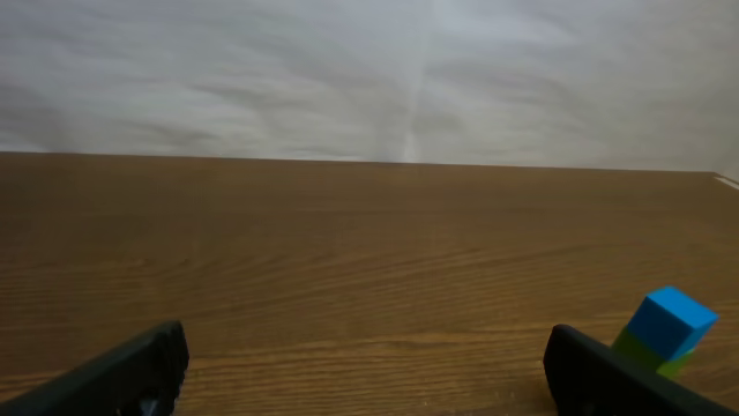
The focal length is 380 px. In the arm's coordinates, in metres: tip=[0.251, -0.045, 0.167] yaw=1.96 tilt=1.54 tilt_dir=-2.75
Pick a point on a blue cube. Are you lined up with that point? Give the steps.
Blue cube: at (672, 321)
Going straight down, the gripper lands: below the picture
Gap right in the picture ~ 0.197 m
Gap up in the picture ~ 0.105 m
Picture right, in the arm's axes = (cos(yaw), sin(yaw)) = (cos(1.96), sin(1.96)) = (-0.379, 0.925)
Picture up, in the arm's axes = (-sin(yaw), cos(yaw)) = (-0.925, -0.379)
Move = gap right * picture right + gap up * picture up = 0.197 * (-0.379, 0.925) + 0.105 * (-0.925, -0.379) = (-0.172, 0.142) m
New position = tip + move = (0.251, -0.045) + (-0.172, 0.142) = (0.079, 0.097) m
Length of the move = sqrt((-0.172)**2 + 0.142**2) = 0.223 m
Lined up (within 0.02 m)? 0.223 >= 0.02, so no
